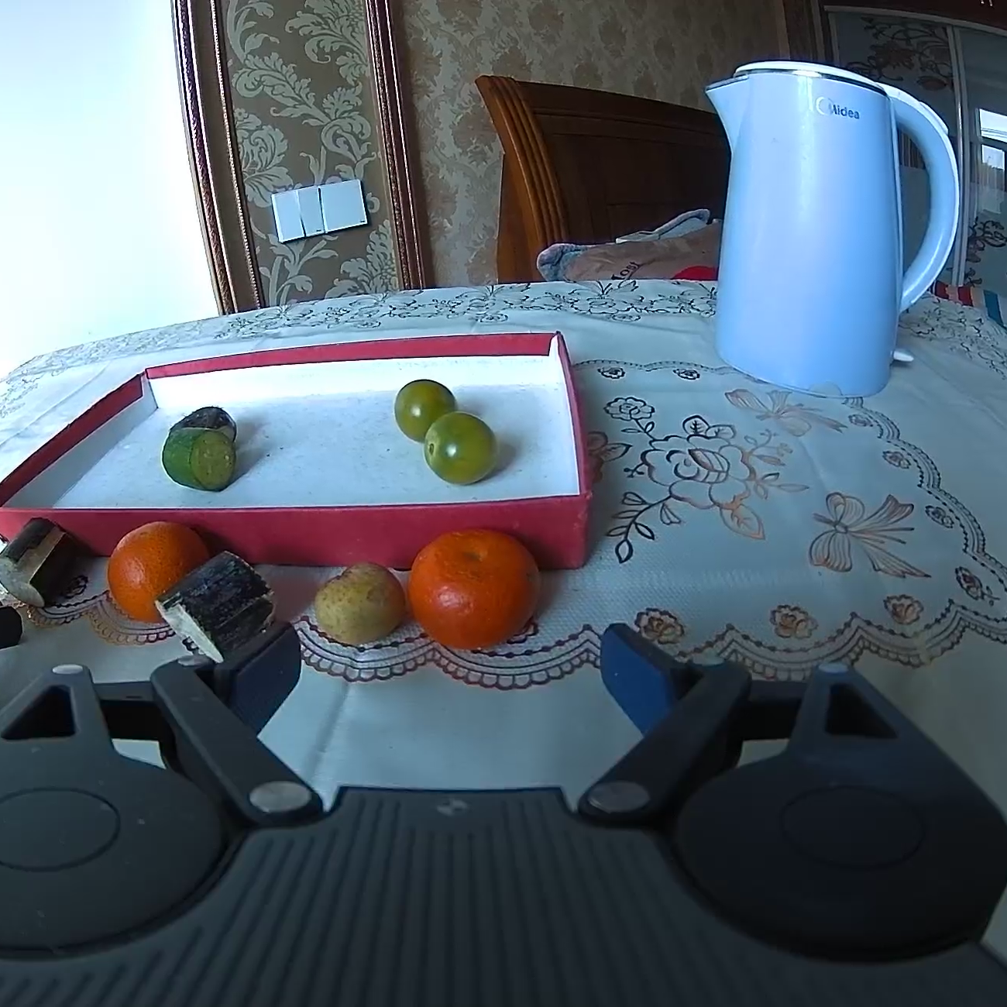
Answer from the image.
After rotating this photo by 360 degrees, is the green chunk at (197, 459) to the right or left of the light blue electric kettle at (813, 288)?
Left.
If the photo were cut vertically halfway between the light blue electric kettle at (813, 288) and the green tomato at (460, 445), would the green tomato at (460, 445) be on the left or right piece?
Left.
